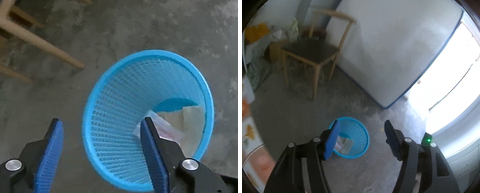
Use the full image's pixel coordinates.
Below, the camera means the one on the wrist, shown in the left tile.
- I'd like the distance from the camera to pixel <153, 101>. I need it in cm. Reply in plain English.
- In camera coordinates, pixel <153, 101> has a depth of 54 cm.
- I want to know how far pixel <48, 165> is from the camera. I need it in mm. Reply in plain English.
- Seen from the camera, pixel <48, 165> lies at a depth of 86 mm.
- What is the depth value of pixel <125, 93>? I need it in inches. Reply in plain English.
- Seen from the camera, pixel <125, 93> lies at a depth of 19 in.
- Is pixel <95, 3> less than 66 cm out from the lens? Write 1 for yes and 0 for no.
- 0
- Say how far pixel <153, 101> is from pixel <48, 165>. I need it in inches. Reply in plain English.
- Measured in 3D, the distance from pixel <153, 101> to pixel <48, 165> is 18 in.
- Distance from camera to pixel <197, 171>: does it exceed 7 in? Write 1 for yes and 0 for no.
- 0
